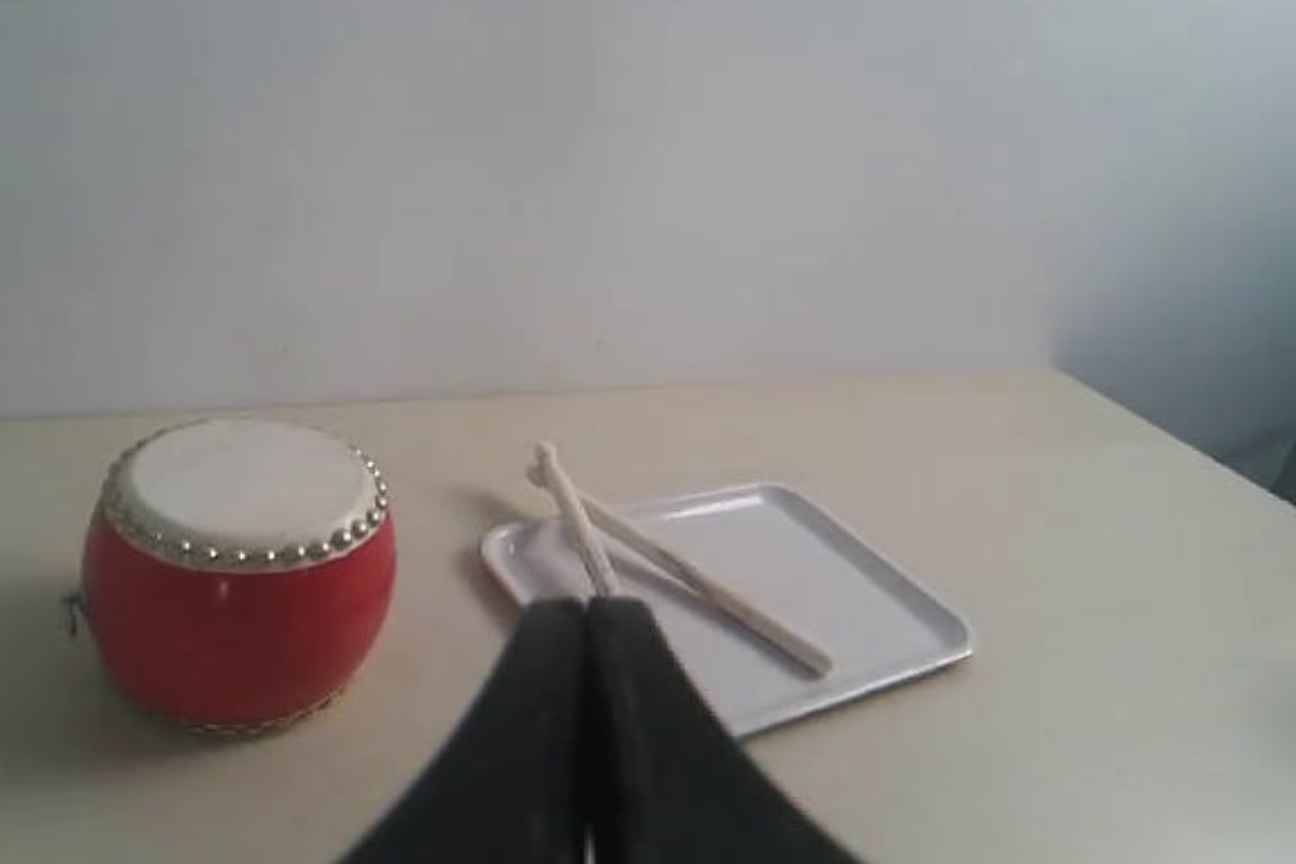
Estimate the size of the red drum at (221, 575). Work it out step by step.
True span: about 13.3 cm
Opposite edges: (84, 575), (394, 575)
Span in the image = 394 - 84 = 310 px
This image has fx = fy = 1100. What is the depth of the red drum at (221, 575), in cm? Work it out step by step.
Depth = focal length * true span / span in the image = 1100 * 13.3 / 310 = 47.2 cm
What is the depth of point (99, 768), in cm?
47.2
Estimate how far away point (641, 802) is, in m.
0.078
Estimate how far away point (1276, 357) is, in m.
1.318
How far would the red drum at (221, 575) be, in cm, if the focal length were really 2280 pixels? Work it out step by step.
Depth = focal length * true span / span in the image = 2280 * 13.3 / 310 = 97.8 cm
